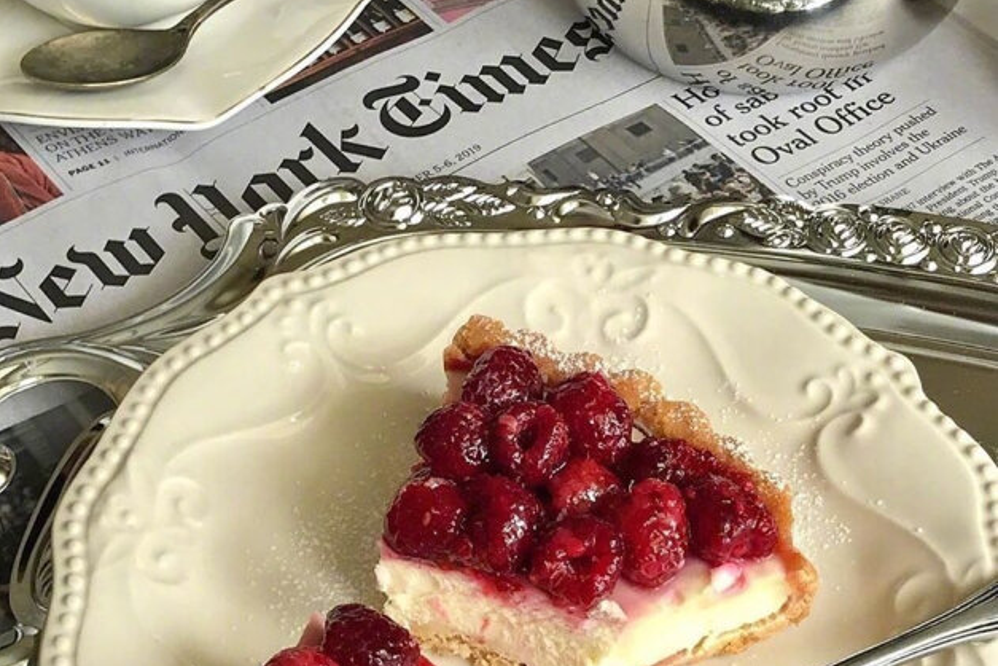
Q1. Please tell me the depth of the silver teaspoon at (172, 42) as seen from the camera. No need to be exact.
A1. 0.64 m

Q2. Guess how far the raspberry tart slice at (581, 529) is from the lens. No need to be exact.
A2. 0.50 m

